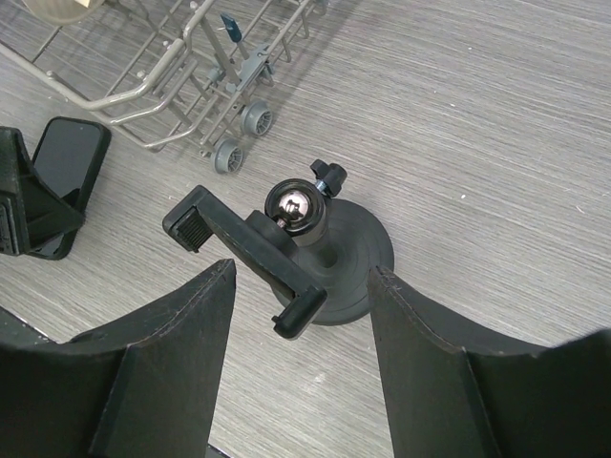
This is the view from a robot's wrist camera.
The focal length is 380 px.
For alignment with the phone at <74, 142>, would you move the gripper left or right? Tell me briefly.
Hmm, left.
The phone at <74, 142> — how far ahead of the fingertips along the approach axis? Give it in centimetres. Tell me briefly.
23.8 centimeters or so.
